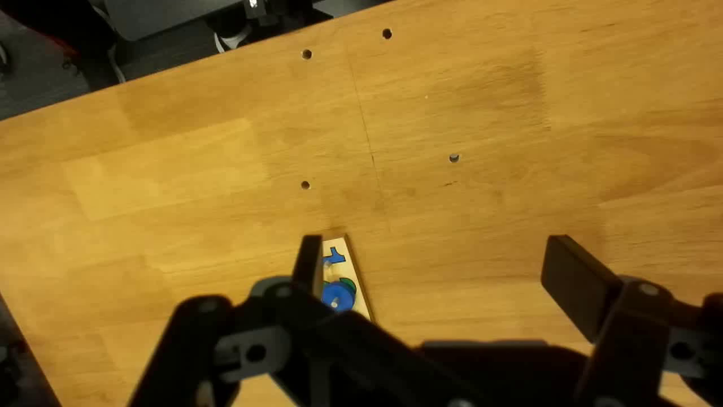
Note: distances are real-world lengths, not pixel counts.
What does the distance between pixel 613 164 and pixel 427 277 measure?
0.207 m

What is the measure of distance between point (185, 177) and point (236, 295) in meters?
0.157

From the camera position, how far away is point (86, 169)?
1.664ft

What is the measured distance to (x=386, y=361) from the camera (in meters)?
0.081

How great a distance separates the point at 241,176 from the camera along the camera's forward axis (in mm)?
461

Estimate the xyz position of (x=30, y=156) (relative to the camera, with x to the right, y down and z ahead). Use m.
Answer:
(-0.417, -0.061, 0.522)

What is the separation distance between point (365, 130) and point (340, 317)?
332 millimetres

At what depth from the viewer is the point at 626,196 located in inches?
14.81

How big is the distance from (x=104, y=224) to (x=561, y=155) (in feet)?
1.759

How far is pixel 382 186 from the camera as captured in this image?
0.427 m

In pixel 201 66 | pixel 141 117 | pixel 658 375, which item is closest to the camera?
pixel 658 375

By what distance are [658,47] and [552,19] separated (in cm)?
8.5

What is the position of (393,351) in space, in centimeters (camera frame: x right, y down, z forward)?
(0.6, 3.0, 8.5)

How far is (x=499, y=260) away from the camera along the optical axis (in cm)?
42.4

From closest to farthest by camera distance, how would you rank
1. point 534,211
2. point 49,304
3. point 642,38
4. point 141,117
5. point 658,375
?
point 658,375 < point 642,38 < point 534,211 < point 141,117 < point 49,304

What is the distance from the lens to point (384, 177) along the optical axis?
0.423 meters

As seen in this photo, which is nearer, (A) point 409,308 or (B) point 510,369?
(B) point 510,369

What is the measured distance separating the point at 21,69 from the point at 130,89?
132.8cm

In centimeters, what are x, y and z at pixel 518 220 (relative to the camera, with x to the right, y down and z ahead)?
(15.2, 1.5, 40.6)

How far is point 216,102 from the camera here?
17.29 inches

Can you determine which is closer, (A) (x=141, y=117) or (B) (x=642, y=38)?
(B) (x=642, y=38)

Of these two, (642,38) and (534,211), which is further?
(534,211)

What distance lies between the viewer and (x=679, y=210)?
0.369 meters
